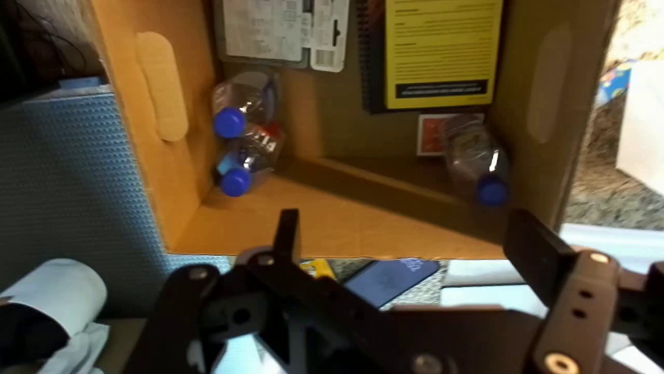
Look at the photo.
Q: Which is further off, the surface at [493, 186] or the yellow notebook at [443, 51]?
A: yellow notebook at [443, 51]
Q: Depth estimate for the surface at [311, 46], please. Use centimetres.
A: 51.1
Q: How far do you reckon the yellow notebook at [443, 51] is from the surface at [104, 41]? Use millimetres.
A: 376
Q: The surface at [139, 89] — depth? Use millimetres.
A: 346
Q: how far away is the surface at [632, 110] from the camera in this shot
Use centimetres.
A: 50.4
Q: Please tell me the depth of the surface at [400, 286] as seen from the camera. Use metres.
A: 0.565
